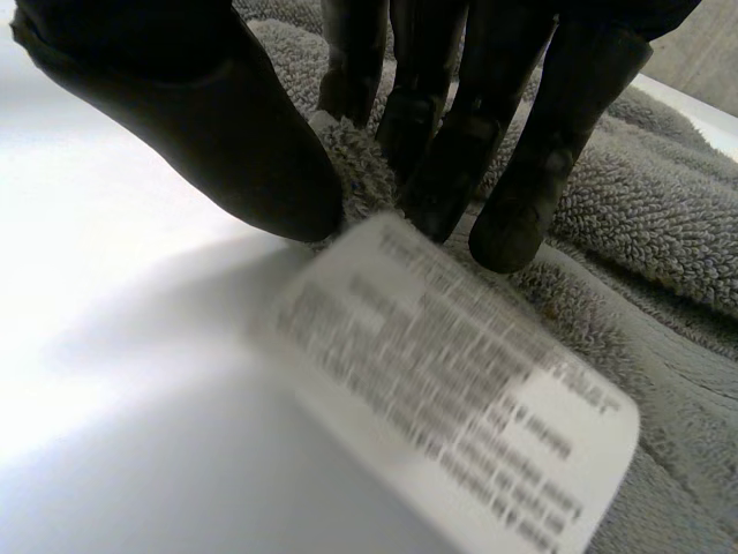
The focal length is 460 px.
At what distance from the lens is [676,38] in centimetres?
59.6

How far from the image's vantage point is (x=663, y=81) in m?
0.617
